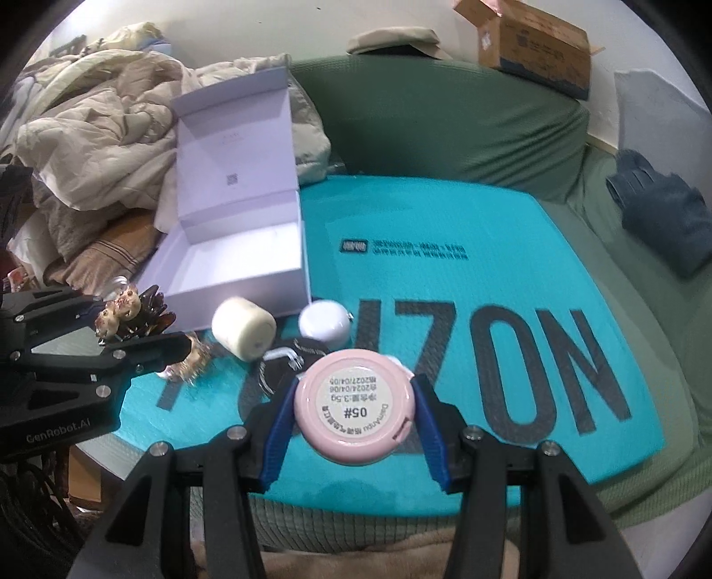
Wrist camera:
**Question:** Does the spot at (149, 175) sit beyond the 22 cm mark from the camera? Answer in JSON.
**Answer:** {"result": true}

**Question:** How far is the spot at (201, 399) from where the picture was taken (centimetres)? Answer in JSON.
**Answer:** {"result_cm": 23.7}

**Question:** Depth comparison between the spot at (298, 408) and the spot at (248, 432): which is farther? Answer in JSON.
**Answer:** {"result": "spot at (298, 408)"}

**Question:** What's the z-distance of the spot at (573, 299) from the camera (centimetres)? Answer in JSON.
**Answer:** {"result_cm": 30.6}

**Question:** What's the z-distance of the spot at (322, 279) from the camera (centimetres)? Answer in JSON.
**Answer:** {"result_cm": 35.5}

**Question:** How much is the distance from the spot at (149, 175) to the spot at (298, 408) (centimetres)? Answer in JSON.
**Answer:** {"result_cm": 54.8}

**Question:** Give the 3D distance separating the spot at (201, 399) and the spot at (573, 299). (in centimetres) Answer in JSON.
**Answer:** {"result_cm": 48.8}

**Question:** How far would I have to move to get from the spot at (268, 172) to the spot at (248, 432) in a straight line (centimetres)? Answer in JSON.
**Answer:** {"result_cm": 44.7}

